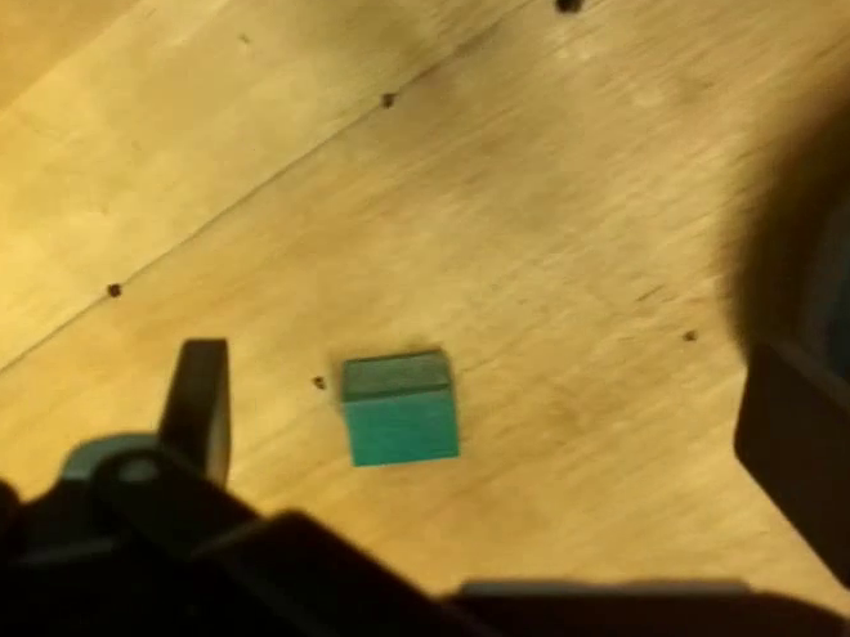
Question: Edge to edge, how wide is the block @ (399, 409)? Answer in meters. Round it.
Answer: Approximately 0.04 meters.

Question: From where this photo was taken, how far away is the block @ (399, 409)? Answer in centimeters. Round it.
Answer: Approximately 36 centimeters.

